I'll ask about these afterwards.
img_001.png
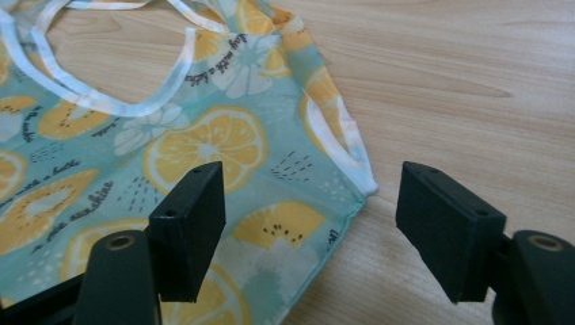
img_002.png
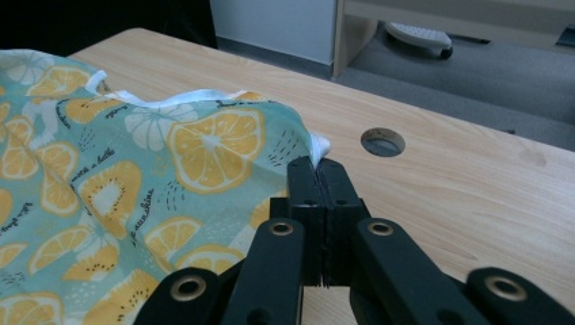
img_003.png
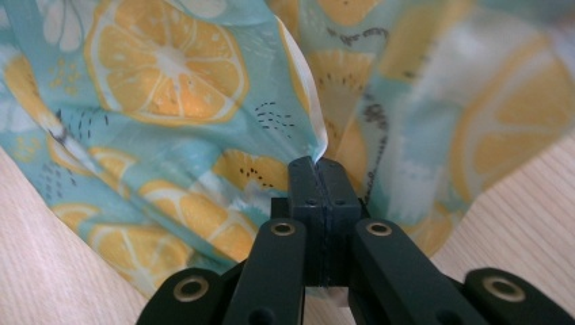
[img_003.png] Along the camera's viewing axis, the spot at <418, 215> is 8.7 cm out.
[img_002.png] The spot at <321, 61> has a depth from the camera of 148.0 cm.
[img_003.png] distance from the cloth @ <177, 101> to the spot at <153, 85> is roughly 1.4 cm
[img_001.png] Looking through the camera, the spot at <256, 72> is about 16.8 cm away.
